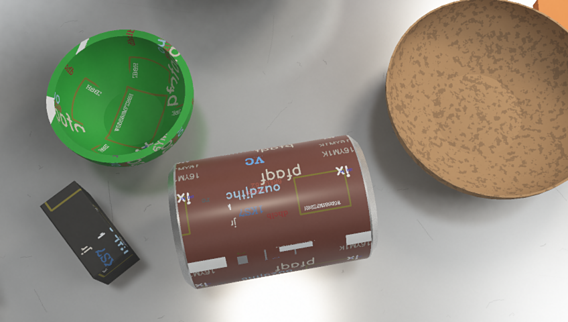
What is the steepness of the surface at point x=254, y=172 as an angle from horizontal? 24 deg
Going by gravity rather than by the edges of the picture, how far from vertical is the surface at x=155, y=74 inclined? 41 deg
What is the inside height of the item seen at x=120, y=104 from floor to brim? 1.5in
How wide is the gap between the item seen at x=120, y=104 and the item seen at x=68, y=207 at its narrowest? 0.6in
